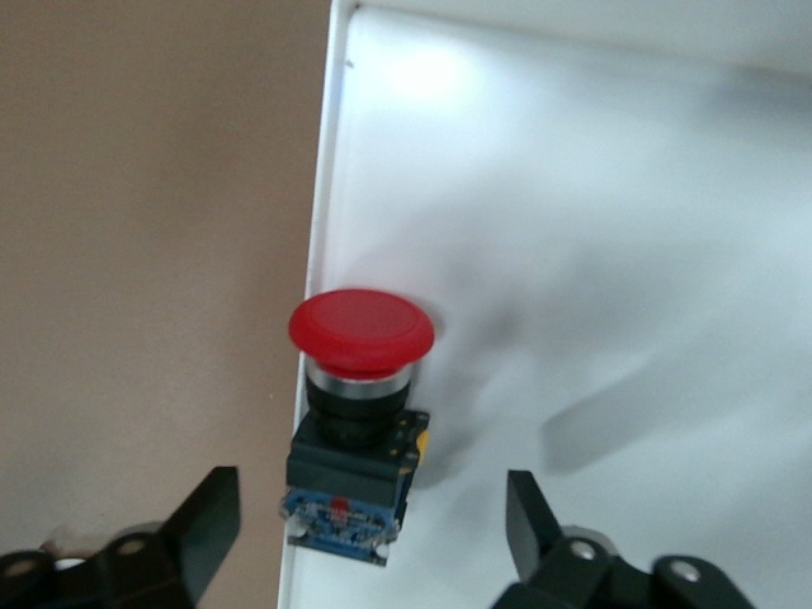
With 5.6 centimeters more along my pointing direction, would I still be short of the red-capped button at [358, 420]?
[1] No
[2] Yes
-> [1] No
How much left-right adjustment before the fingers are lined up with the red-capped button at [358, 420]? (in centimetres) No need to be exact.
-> 1 centimeter left
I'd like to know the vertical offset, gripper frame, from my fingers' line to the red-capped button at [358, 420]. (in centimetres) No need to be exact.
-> 1 centimeter up
